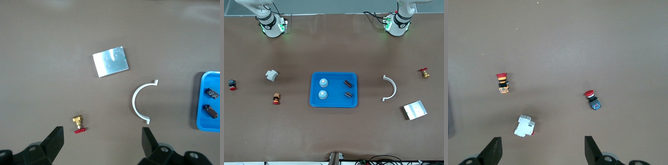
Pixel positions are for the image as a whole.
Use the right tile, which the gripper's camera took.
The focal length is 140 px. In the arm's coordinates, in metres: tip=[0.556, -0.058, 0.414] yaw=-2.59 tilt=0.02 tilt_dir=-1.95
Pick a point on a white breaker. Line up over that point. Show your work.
White breaker: at (524, 126)
Spot straight below the gripper: (547, 91)
Offset right in the image ≈ -0.092 m
Offset up in the image ≈ -0.134 m
Image right, in the arm's axes = (cos(yaw), sin(yaw)) = (cos(-2.59), sin(-2.59)) = (-0.852, -0.524)
Image up, in the arm's axes = (-sin(yaw), cos(yaw)) = (0.524, -0.852)
Move = offset right · image right + offset up · image up = -0.092 · (-0.852, -0.524) + (-0.134) · (0.524, -0.852) = (0.008, 0.162) m
Target = tip + move = (0.556, -0.058) + (0.008, 0.162) = (0.564, 0.104) m
Length of the move = √(0.008² + 0.162²) = 0.162 m
Lined up before the move (within 0.02 m)? 0.162 ≥ 0.02, so no
